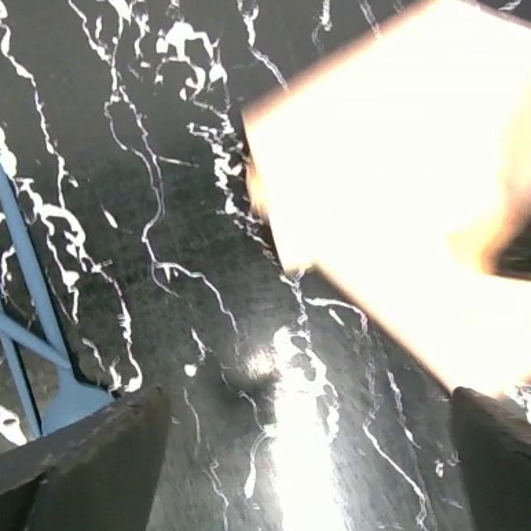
Q: Fingertips to the blue spoon near column 76, row 401: how far?
A. 0.282 metres B. 0.116 metres C. 0.180 metres D. 0.074 metres
A: C. 0.180 metres
